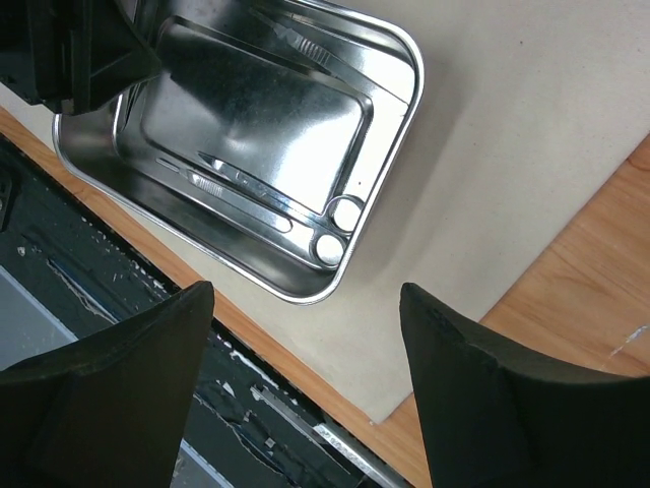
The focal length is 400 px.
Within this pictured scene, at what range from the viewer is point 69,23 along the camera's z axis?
0.191 m

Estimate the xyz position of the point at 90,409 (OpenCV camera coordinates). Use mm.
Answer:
(-42, 30, 71)

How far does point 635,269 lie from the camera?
0.208m

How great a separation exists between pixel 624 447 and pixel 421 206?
0.662 feet

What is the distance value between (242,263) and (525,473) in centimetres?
20.5

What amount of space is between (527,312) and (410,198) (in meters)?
0.096

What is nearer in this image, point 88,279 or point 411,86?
point 411,86

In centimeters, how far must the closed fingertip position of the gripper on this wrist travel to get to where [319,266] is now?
12.4

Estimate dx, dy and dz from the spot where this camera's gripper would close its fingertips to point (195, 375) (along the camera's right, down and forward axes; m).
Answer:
(-0.035, 0.025, -0.019)

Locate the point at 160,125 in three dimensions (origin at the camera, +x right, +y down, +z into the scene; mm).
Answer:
(-123, -89, 301)

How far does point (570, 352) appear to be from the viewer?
227mm

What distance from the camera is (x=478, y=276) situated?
0.772 ft

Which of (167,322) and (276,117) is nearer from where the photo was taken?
(167,322)

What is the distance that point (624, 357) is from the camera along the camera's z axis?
218mm

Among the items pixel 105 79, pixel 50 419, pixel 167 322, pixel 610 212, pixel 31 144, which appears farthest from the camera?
pixel 31 144

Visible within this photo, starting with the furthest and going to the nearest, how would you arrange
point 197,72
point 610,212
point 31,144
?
point 31,144 > point 197,72 > point 610,212

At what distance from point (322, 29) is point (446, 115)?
0.305 ft

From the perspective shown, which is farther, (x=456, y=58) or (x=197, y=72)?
(x=197, y=72)

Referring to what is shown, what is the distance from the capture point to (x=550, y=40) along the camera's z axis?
199 mm

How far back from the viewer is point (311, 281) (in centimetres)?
26.2

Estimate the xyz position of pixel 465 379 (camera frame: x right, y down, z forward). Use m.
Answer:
(0.030, 0.029, 0.083)

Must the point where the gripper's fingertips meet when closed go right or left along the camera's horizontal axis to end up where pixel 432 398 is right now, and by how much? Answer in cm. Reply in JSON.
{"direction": "right", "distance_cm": 3.6}

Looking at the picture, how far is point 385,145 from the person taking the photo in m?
0.241

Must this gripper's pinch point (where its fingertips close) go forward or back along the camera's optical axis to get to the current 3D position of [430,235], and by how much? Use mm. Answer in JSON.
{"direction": "forward", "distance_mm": 92}

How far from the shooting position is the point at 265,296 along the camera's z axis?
0.970 ft

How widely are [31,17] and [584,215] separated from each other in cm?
28.5

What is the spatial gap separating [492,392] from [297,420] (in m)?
0.275
